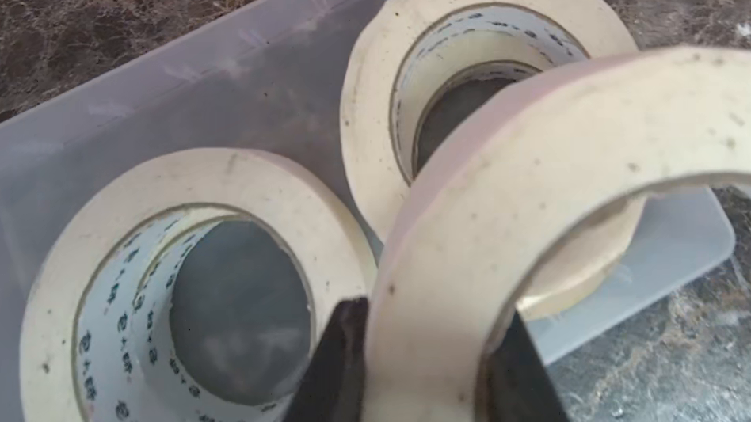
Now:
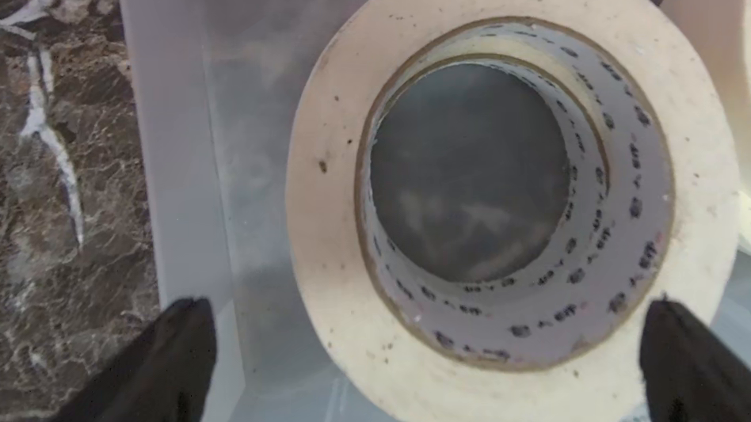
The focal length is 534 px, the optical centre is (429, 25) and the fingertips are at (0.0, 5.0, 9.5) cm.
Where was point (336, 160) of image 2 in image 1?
[55, 360]
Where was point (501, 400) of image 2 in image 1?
out of view
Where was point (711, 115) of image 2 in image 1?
[332, 233]
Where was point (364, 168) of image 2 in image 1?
[91, 352]
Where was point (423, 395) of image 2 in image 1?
out of view
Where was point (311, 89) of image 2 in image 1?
[31, 309]
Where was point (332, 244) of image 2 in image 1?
out of view
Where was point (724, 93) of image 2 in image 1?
[343, 211]
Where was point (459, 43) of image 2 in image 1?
[152, 234]
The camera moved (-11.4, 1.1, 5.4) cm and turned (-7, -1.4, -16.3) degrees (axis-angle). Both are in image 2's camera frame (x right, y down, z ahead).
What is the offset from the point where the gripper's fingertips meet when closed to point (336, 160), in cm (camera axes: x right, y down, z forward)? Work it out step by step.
In image 1: (55, 360)
Lens distortion: small
With the camera's turn undone = (55, 360) rotated by (7, 1.4, 16.3) degrees = (29, 166)
Disparity in x = 29 - 336 = -307 px
Pixels from centre = 29 - 429 = -400 px
Depth = (focal length * move right - pixels from centre * move ahead) / disparity = (534 * (-11.4) - (-400) * 5.4) / (-307) = (-6087.6 - (-2160)) / (-307) = -3927.6 / (-307) = 12.8 cm
Right of the camera ~ -2.2 cm
Down from the camera ~ 3.0 cm
Offset = (right, down, depth) - fingertips = (-2.2, 3.0, 12.8) - (0.0, 5.0, 9.5) = (-2.2, -2.0, 3.3) cm
Between the fingers? no
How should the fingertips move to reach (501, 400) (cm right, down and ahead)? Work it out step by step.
In image 1: out of view, so can't triangulate
Depth ~ 12.8 cm
Right of the camera ~ 1.8 cm
Down from the camera ~ 8.4 cm
Offset = (right, down, depth) - fingertips = (1.8, 8.4, 12.8) - (0.0, 5.0, 9.5) = (1.8, 3.4, 3.3) cm
Between the fingers? no
